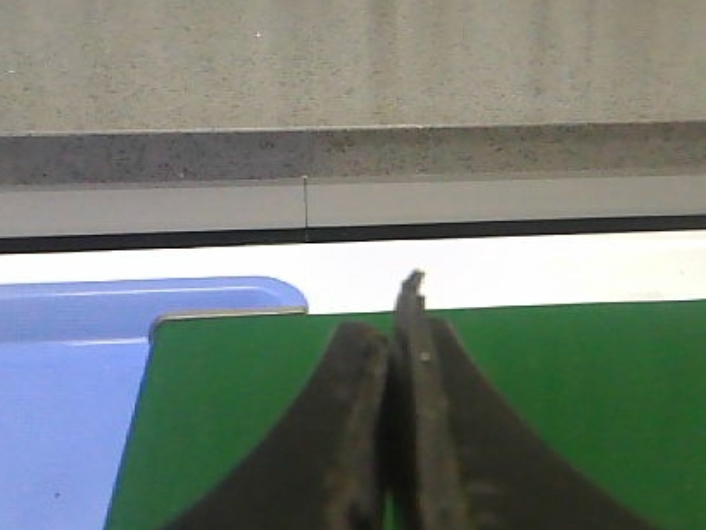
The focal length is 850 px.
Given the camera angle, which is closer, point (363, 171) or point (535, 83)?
point (363, 171)

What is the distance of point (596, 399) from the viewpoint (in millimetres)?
384

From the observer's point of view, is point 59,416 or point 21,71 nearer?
point 59,416

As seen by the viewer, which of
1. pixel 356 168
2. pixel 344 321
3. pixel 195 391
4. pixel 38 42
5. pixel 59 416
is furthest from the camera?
pixel 38 42

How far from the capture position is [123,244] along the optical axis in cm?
61.7

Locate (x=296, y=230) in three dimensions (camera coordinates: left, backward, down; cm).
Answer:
(4.1, -62.0, -2.5)

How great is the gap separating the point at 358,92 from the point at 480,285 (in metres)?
0.169

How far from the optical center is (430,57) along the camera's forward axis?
67.7 cm

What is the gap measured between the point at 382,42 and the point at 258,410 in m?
0.413

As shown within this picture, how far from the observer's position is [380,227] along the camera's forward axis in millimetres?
620

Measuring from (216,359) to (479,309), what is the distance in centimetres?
13.4

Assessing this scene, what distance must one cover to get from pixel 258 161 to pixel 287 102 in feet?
0.177

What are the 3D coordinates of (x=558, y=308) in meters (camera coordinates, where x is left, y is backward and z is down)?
(-0.105, -0.437, 0.022)

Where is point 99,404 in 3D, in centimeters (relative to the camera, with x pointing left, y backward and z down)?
(13.8, -48.2, 7.5)

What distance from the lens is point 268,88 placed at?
2.041 feet

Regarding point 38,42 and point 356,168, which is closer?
point 356,168

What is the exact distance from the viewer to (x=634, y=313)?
0.431 metres

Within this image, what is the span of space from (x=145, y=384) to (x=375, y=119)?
262mm

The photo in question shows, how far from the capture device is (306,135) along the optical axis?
1.862 feet

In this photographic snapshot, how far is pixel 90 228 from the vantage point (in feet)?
1.992

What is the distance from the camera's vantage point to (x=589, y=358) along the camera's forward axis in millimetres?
406

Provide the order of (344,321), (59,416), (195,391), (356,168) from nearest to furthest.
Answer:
1. (195,391)
2. (344,321)
3. (59,416)
4. (356,168)

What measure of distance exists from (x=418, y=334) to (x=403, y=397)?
0.034ft
